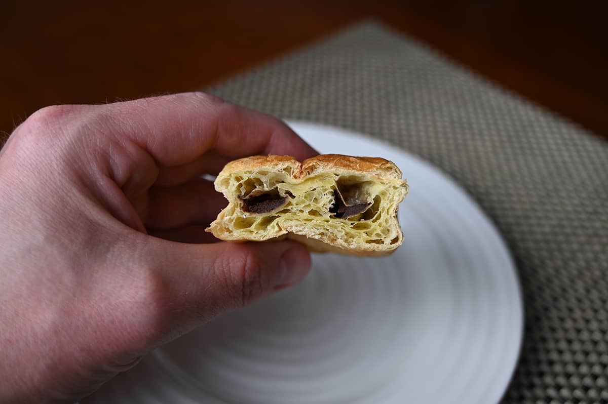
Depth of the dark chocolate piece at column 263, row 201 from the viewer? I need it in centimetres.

approximately 31.5cm

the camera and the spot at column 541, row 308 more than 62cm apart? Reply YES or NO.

NO

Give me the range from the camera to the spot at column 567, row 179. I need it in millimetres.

approximately 471mm

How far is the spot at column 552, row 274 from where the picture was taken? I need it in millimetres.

approximately 409mm

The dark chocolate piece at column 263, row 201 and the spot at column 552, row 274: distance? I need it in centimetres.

approximately 17.9cm

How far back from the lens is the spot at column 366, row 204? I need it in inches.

approximately 12.3in

